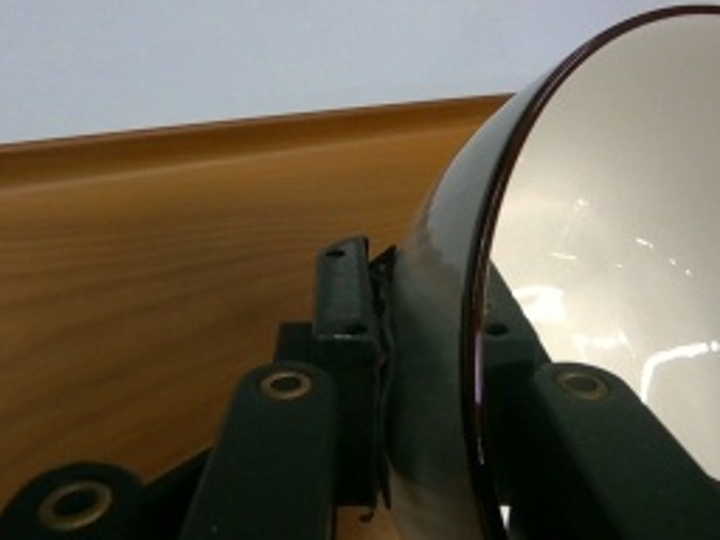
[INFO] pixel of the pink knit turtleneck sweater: Not in this picture.
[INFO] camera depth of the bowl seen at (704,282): 0.18 meters.
